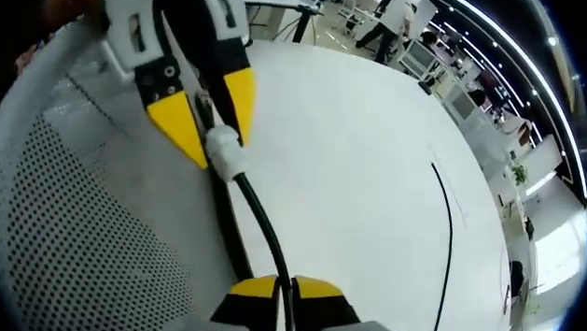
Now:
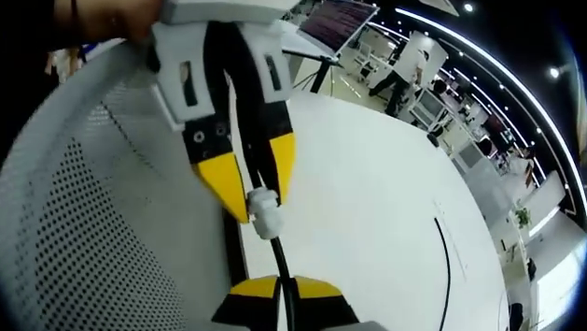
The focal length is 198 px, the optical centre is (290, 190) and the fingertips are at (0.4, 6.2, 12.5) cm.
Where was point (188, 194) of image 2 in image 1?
[172, 160]
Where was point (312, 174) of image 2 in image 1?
[295, 120]
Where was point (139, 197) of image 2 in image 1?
[125, 169]
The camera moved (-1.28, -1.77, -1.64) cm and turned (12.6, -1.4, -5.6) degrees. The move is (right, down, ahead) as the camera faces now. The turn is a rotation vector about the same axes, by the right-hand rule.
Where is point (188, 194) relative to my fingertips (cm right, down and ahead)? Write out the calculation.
Same point in image 1: (172, 160)
Lens distortion: too large to triangulate
Depth by eye ≈ 26.5 cm
Right of the camera ≈ -15.1 cm
Down from the camera ≈ 0.5 cm
From the fingertips = (right, down, depth) - fingertips = (-15.1, 0.5, 26.5) - (0.4, 6.2, 12.5) = (-15.5, -5.7, 14.0) cm
Between the fingers? no
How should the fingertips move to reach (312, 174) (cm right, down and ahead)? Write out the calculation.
Same point in image 1: (295, 120)
Lens distortion: small
Without the rotation = (295, 120) rotated by (-12.6, 1.4, 5.6) degrees = (304, 167)
Parallax in x = 304 - 312 = -8 px, too small to triangulate
Depth by eye ≈ 37.5 cm
Right of the camera = (x - centre x) · depth / focal length = (312 - 290) · 37.5 / 198 = 4.2 cm
Down from the camera = (y - centre y) · depth / focal length = (174 - 190) · 37.5 / 198 = -3.0 cm
From the fingertips = (right, down, depth) - fingertips = (4.2, -3.0, 37.5) - (0.4, 6.2, 12.5) = (3.8, -9.2, 25.0) cm
Between the fingers? no
